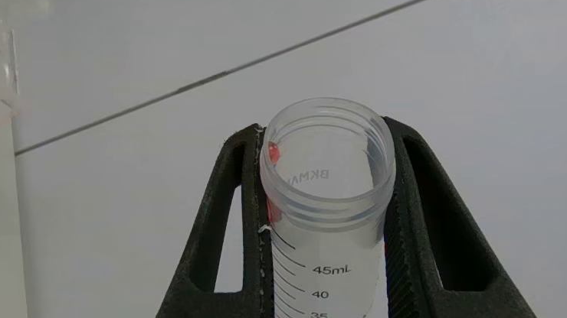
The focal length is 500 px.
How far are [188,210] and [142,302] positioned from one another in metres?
0.075

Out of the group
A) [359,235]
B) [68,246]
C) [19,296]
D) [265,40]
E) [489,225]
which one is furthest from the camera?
[265,40]

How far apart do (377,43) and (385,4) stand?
3.6 cm

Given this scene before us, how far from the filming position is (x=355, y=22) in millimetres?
408

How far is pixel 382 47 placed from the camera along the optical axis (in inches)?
15.61

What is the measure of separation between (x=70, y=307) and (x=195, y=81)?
0.666 feet

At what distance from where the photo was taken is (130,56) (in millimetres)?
446

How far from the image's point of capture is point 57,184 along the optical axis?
0.411 metres

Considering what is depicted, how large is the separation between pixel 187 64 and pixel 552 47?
288 millimetres

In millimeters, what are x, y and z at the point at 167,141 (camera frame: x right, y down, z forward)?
(-95, -15, 408)

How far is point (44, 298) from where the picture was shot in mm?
375

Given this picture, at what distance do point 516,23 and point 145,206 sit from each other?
0.316 m

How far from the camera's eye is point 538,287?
317 millimetres

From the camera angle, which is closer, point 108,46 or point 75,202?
point 75,202

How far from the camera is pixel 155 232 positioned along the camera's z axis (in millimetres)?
380

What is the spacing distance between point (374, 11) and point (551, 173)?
0.598 ft

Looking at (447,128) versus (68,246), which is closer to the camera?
(447,128)

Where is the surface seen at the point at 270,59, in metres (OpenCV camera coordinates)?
(-0.011, -0.084, 0.418)

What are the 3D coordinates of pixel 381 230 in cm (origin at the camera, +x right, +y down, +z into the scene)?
(2.9, 2.1, 14.9)

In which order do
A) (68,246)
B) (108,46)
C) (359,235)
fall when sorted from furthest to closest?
(108,46) > (68,246) > (359,235)

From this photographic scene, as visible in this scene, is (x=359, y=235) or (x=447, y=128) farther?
(x=447, y=128)

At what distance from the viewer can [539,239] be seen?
32.7 cm

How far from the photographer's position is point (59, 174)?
41.4cm
